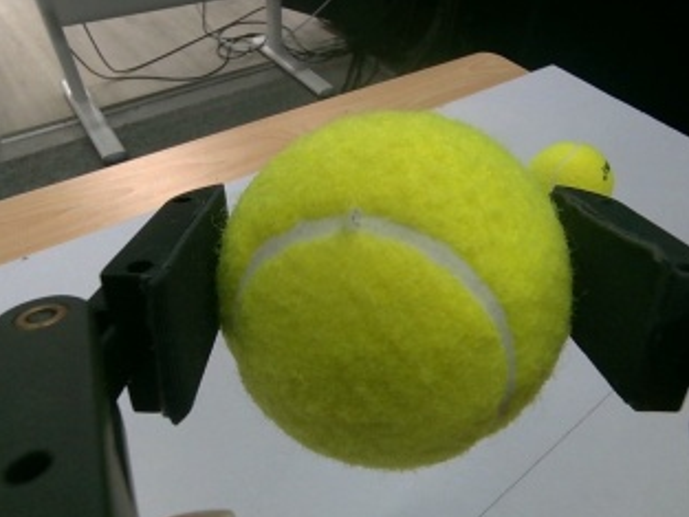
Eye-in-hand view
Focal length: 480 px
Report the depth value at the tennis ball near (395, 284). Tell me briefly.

Somewhere near 0.074 m.

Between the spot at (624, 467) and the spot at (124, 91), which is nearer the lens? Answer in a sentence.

That would be the spot at (624, 467).

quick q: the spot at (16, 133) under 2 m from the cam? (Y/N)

Y

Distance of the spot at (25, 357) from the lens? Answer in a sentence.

I'd estimate 0.066 m.

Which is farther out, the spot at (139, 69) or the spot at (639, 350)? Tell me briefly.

Looks like the spot at (139, 69).

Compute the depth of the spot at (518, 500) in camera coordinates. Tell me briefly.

Roughly 0.243 m from the viewpoint.

